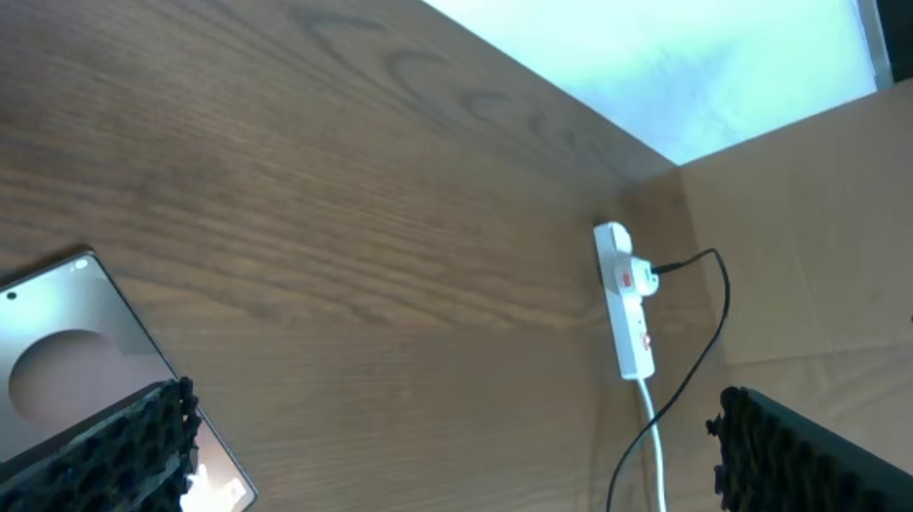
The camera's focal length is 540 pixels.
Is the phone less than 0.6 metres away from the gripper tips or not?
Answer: yep
